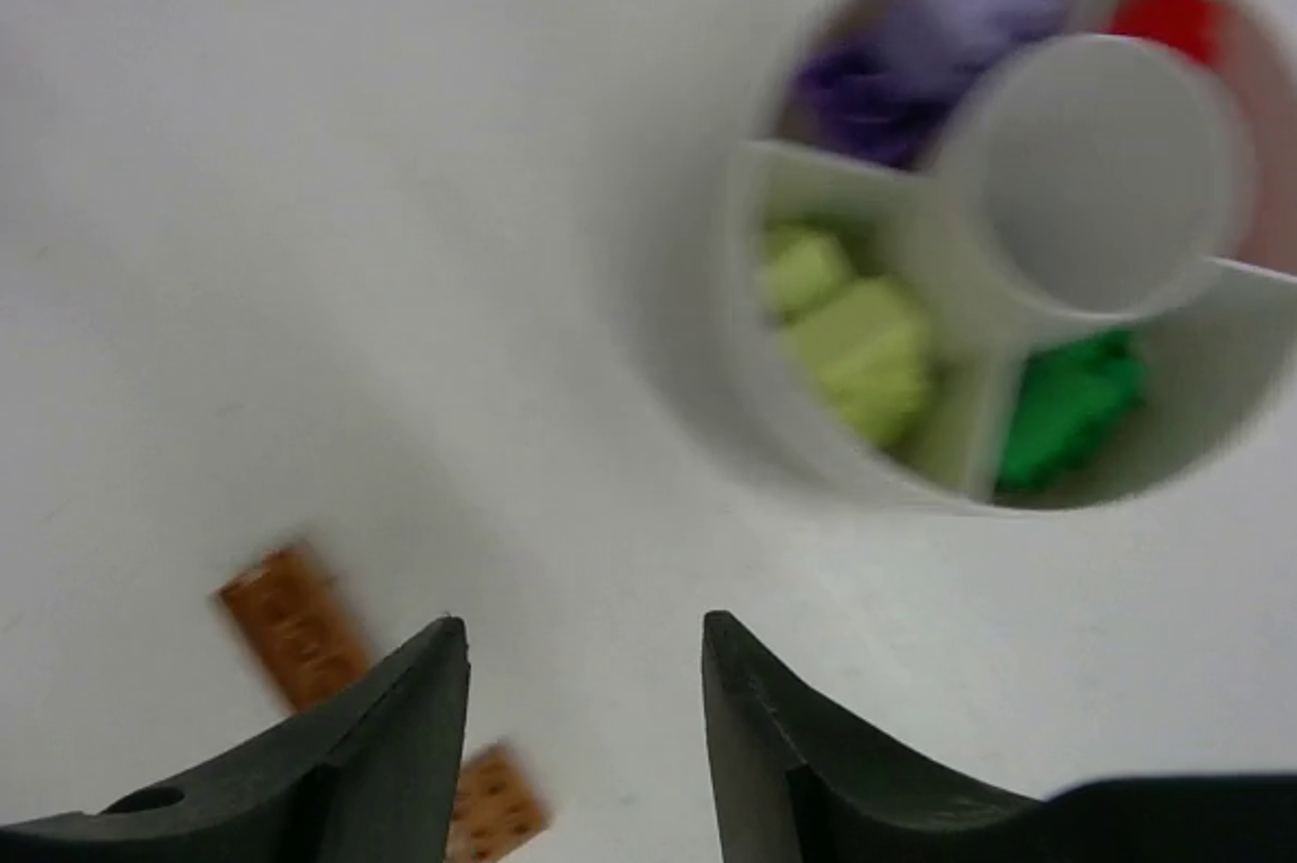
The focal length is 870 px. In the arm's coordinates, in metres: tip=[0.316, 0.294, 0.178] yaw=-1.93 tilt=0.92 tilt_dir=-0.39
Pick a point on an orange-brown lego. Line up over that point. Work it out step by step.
Orange-brown lego: at (284, 604)
Going straight down, the gripper lands at: (585, 597)
Gap right in the picture ≈ -0.102 m
Gap up in the picture ≈ -0.002 m
Picture right, in the arm's axes = (cos(yaw), sin(yaw)) = (cos(-1.93), sin(-1.93)) = (-0.352, -0.936)
Picture up, in the arm's axes = (-sin(yaw), cos(yaw)) = (0.936, -0.352)
Move = gap right × picture right + gap up × picture up = -0.102 × (-0.352, -0.936) + (-0.002) × (0.936, -0.352) = (0.034, 0.096) m
Goal = tip + move = (0.316, 0.294) + (0.034, 0.096) = (0.350, 0.390) m
Distance to move = √(0.034² + 0.096²) = 0.102 m
Already lined up (within 0.02 m)? 0.102 ≥ 0.02, so no
